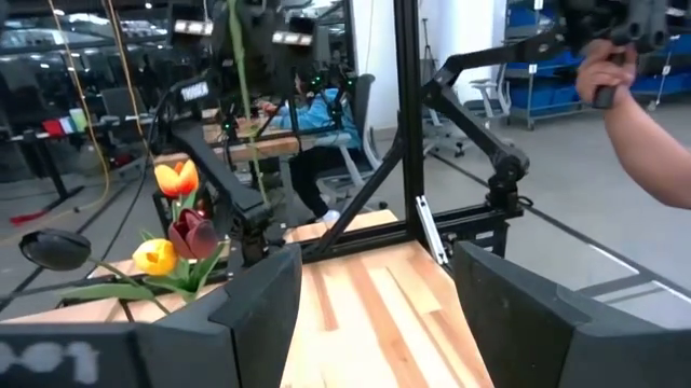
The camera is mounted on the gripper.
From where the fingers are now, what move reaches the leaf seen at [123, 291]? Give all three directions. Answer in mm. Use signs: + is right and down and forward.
(-237, 153, 198)
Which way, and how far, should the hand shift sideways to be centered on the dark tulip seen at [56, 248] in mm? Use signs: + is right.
-249
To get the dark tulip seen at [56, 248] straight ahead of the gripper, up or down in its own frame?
down
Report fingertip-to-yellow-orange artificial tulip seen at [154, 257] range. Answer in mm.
244
